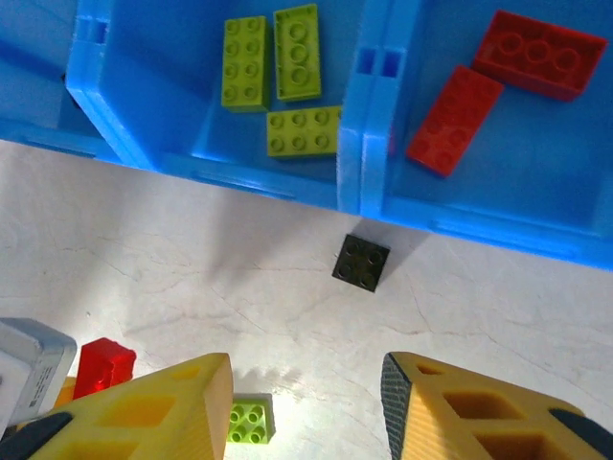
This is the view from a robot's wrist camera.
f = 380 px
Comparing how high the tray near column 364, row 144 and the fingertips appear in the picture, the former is higher.
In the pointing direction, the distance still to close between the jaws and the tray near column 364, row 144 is 101 mm.
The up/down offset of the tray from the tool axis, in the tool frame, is 33 mm up.
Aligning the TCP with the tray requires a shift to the right.
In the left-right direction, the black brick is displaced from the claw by 39 mm right.
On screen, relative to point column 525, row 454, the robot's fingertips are higher.
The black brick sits 257 mm from the camera.
